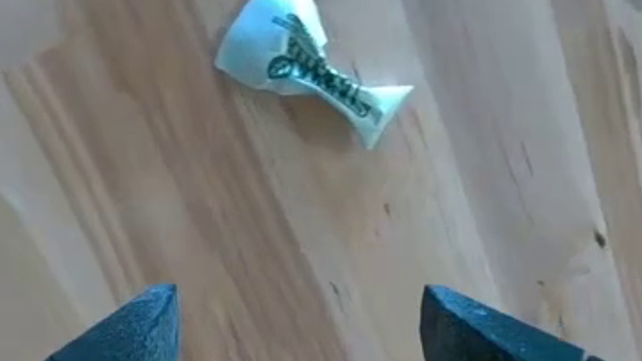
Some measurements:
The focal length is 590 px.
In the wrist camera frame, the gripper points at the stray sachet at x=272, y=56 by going up.
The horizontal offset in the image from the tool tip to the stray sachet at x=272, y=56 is 5 mm left.
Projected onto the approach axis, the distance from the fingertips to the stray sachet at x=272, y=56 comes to 78 mm.
